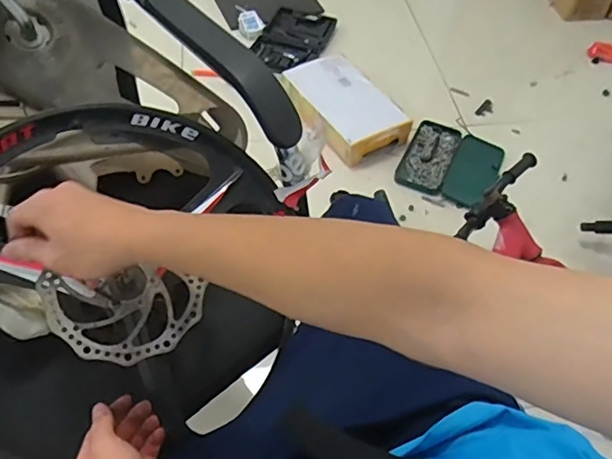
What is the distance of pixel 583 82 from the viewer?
1647 millimetres

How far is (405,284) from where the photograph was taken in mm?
296

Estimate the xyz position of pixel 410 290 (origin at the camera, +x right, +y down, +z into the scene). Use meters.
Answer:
(0.057, 0.034, 0.295)

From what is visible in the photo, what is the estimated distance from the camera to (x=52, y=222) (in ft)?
1.31

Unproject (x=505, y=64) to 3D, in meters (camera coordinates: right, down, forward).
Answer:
(0.620, -0.513, 1.663)

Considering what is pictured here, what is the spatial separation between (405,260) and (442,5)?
1.85 m

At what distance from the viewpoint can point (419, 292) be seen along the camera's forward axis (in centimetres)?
29.1

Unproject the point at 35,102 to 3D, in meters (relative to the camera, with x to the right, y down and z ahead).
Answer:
(-0.309, -0.145, 0.614)

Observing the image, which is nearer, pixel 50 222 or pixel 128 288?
pixel 50 222

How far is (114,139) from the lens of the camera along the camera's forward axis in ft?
2.07

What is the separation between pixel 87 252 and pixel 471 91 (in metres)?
1.44

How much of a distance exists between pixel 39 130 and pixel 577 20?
187.8cm

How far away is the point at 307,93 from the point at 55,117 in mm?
994

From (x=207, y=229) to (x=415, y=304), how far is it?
15.8cm

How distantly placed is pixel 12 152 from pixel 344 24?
178.7 cm

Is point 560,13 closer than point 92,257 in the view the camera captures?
No

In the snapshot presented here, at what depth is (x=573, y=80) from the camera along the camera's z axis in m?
1.65

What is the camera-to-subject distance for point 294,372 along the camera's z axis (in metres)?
0.55

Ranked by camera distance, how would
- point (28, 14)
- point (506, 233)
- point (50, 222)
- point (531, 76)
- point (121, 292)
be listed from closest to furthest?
point (50, 222) < point (121, 292) < point (28, 14) < point (506, 233) < point (531, 76)

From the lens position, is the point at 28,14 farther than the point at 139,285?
Yes

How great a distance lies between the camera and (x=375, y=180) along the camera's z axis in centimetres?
138.7

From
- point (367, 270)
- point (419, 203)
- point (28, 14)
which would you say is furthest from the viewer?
point (419, 203)

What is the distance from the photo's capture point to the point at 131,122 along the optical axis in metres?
0.61
